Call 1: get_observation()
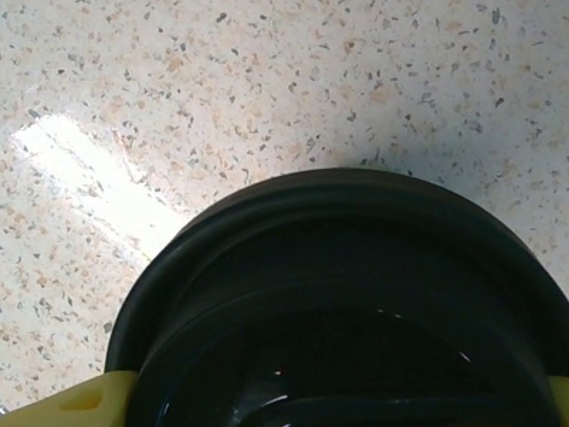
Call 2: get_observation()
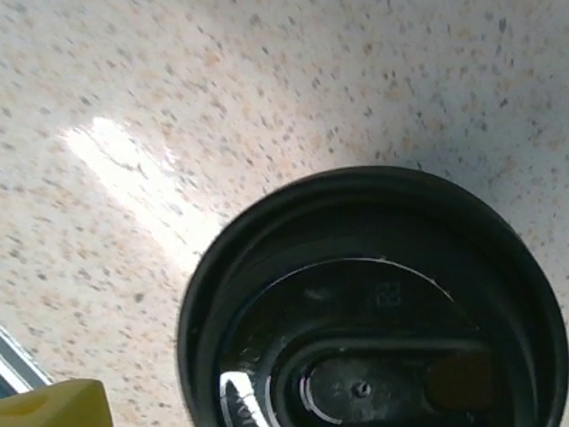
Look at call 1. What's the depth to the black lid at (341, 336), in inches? It's roughly 3.0 in from the lens.
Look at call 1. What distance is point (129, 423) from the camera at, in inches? I'd say 3.3 in.
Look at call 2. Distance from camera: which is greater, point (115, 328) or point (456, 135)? It's point (115, 328).
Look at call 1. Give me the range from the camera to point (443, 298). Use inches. Depth: 2.9 in.
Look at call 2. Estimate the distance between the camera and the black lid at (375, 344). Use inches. Depth: 4.4 in.
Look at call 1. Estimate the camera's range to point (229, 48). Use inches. About 8.0 in.
